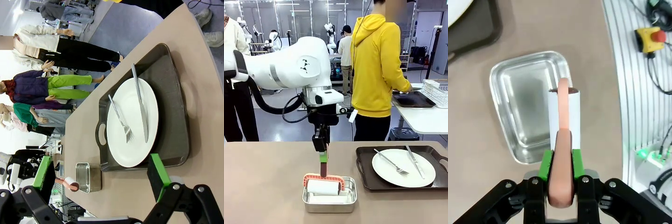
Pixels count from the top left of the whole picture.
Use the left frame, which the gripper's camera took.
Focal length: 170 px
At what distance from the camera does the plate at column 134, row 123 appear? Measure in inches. 19 in
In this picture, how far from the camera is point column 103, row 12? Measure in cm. 318 cm
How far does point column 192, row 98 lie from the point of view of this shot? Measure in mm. 326 mm
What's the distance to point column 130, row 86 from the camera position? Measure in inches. 20 in
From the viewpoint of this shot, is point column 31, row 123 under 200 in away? yes
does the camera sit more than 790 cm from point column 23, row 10 no
